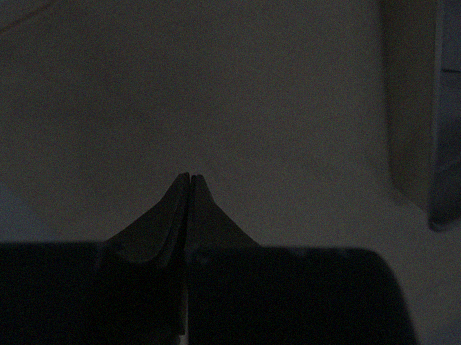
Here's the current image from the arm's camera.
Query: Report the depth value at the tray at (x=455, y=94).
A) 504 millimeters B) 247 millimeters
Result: B
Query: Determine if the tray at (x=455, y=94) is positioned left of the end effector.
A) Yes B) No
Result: B
